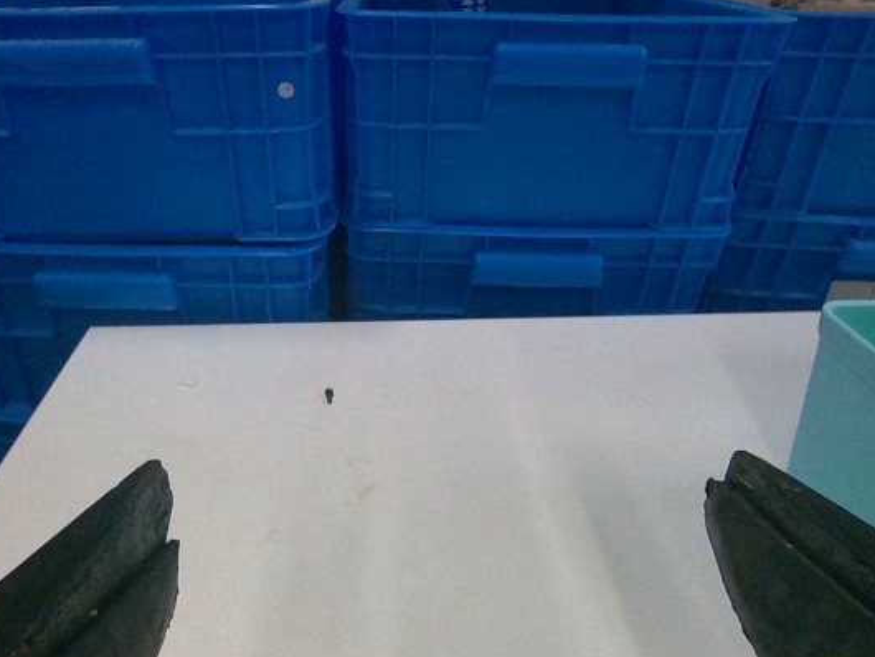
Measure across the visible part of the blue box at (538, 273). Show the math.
Actual size ≈ 29.3 cm
Edge pixels: (349, 273), (707, 273)
Size in the image = 707 - 349 = 358 px
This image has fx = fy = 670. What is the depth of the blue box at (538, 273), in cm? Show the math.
Depth = focal length * actual size / size in the image = 670 * 29.3 / 358 = 54.8 cm
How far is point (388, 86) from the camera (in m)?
0.469
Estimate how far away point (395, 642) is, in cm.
28.1
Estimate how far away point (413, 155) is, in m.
0.495
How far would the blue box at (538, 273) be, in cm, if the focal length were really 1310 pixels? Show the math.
Depth = focal length * actual size / size in the image = 1310 * 29.3 / 358 = 107.2 cm
